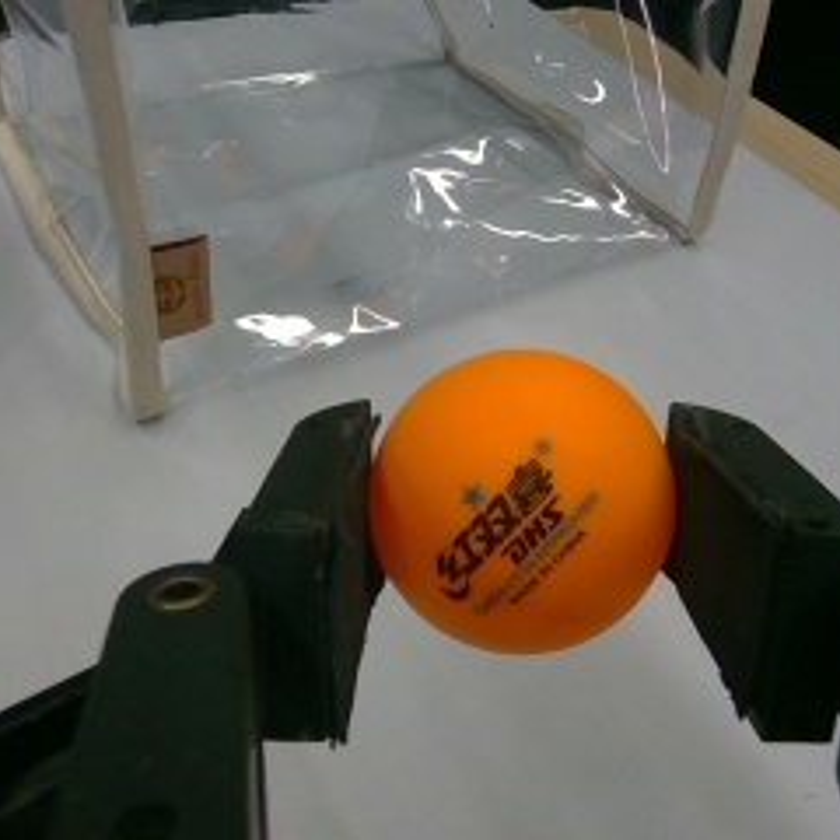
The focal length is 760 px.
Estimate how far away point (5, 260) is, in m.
0.28
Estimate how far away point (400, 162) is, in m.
0.36
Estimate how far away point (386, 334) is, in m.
0.28
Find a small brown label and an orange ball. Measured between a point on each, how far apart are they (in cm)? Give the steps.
Small brown label: pixel (176, 257), depth ≈ 20.8 cm
Orange ball: pixel (523, 481), depth ≈ 7.3 cm
Offset in the image plane ≈ 9.7 cm
Depth offset = 20.8 - 7.3 = 13.5 cm
Straight-line distance = √(offset in the image plane² + depth offset²) = √(9.7² + 13.5²) = 16.6 cm
